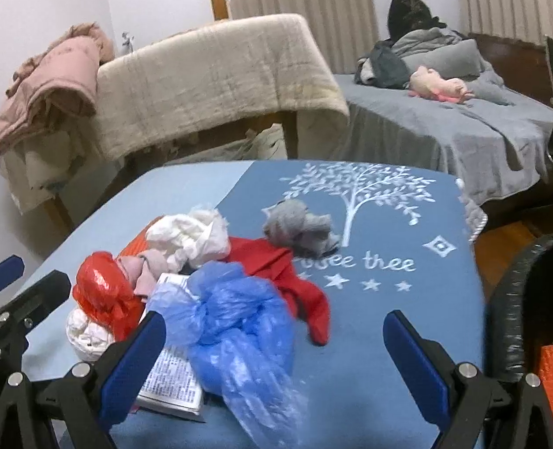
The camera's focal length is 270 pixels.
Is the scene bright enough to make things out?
Yes, the scene is well lit and the objects are easy to make out.
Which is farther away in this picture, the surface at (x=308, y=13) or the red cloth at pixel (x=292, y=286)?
surface at (x=308, y=13)
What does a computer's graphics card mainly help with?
Rendering images and video
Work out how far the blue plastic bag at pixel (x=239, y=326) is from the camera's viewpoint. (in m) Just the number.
0.137
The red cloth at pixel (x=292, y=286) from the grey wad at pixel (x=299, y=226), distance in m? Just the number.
0.056
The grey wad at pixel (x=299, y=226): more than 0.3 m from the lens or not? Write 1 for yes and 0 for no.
0
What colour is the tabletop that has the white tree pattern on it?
The patterned tabletop is blue.
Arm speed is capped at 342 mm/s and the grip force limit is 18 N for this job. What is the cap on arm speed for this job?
342 mm/s
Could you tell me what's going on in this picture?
A gripper with blue-padded fingers is over a patterned table holding a pile of crumpled bags and cloths, with a bed and fabric-draped furniture behind it.
